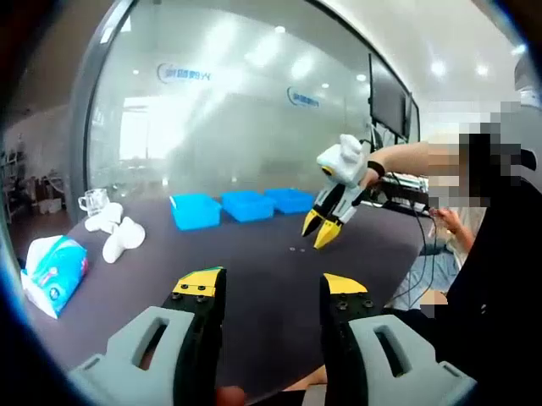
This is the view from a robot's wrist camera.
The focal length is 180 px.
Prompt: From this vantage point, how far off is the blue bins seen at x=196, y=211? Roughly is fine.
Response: Approximately 42 cm

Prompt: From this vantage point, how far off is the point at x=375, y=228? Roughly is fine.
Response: Approximately 50 cm

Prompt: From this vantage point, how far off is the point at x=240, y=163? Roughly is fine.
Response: Approximately 78 cm

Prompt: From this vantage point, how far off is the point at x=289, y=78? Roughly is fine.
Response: Approximately 80 cm

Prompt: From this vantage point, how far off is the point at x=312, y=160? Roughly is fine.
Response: Approximately 100 cm

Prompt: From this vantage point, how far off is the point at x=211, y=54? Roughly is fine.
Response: Approximately 56 cm

